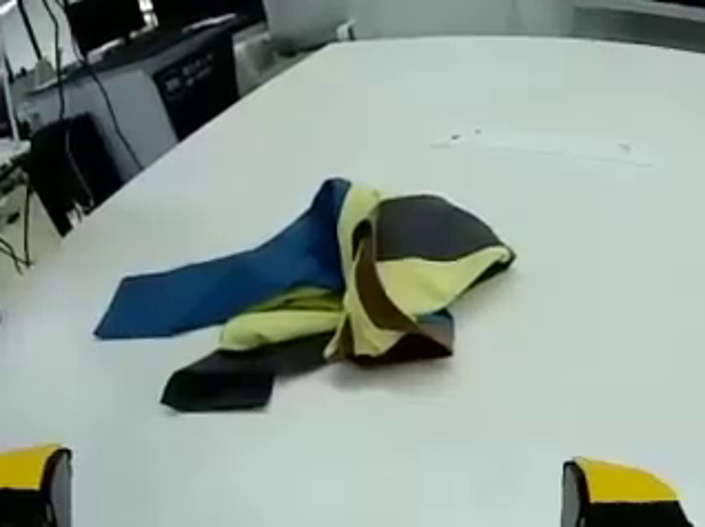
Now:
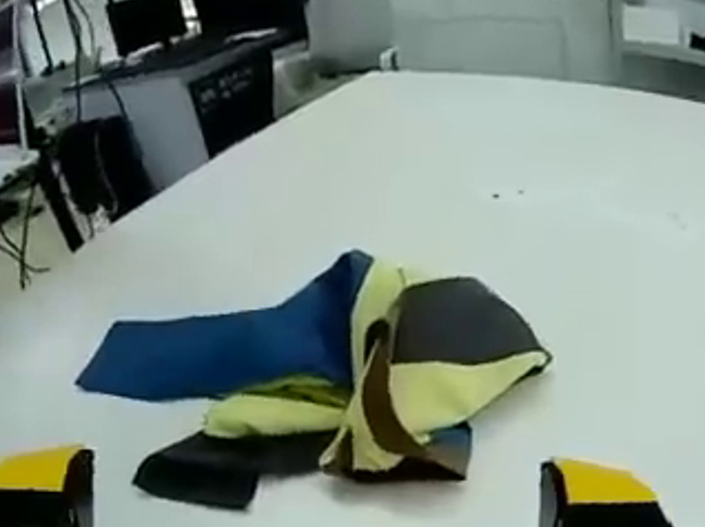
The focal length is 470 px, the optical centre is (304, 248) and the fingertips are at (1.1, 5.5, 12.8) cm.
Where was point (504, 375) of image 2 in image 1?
[473, 267]
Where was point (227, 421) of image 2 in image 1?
[240, 335]
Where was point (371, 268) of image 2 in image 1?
[349, 191]
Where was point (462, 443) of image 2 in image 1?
[446, 326]
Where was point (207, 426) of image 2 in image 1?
[222, 343]
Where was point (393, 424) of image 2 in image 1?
[387, 304]
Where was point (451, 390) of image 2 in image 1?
[430, 281]
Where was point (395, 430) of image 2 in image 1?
[390, 310]
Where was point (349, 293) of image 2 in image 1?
[332, 212]
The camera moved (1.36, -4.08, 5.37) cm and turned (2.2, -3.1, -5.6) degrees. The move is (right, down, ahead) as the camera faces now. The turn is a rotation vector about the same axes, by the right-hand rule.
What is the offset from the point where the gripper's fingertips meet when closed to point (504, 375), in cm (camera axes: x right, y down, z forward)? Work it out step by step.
Same point in image 1: (473, 267)
Lens distortion: too large to triangulate
Depth by eye ≈ 27.3 cm
Right of the camera ≈ 12.8 cm
Down from the camera ≈ 8.1 cm
From the fingertips = (right, down, depth) - fingertips = (12.8, 8.1, 27.3) - (1.1, 5.5, 12.8) = (11.7, 2.6, 14.5) cm
Between the fingers? no
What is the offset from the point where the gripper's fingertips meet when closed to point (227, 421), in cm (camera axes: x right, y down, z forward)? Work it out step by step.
Same point in image 1: (240, 335)
Lens distortion: too large to triangulate
Depth by eye ≈ 29.7 cm
Right of the camera ≈ -5.2 cm
Down from the camera ≈ 11.7 cm
From the fingertips = (right, down, depth) - fingertips = (-5.2, 11.7, 29.7) - (1.1, 5.5, 12.8) = (-6.3, 6.2, 16.9) cm
Between the fingers? no
